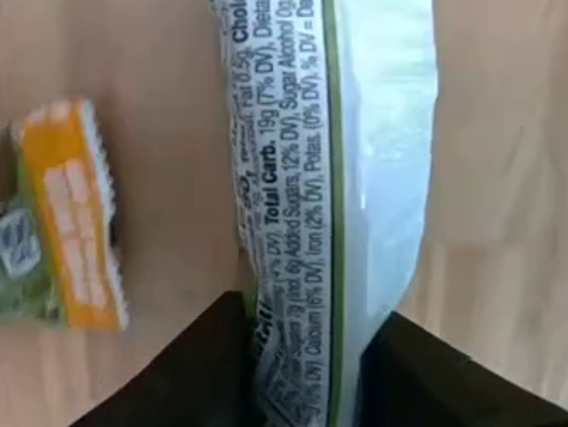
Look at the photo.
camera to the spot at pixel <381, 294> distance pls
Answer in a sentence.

The distance from the camera to the spot at pixel <381, 294> is 82 millimeters.

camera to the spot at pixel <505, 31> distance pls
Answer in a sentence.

The distance from the camera to the spot at pixel <505, 31> is 103 millimeters.

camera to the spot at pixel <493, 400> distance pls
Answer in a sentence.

The distance from the camera to the spot at pixel <493, 400> is 65 millimeters.

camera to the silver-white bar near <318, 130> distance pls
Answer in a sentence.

The distance from the camera to the silver-white bar near <318, 130> is 72 millimeters.

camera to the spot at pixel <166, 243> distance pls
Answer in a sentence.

The distance from the camera to the spot at pixel <166, 243> is 108 millimeters.

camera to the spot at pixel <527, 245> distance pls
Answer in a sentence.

The distance from the camera to the spot at pixel <527, 245> is 114 millimeters.

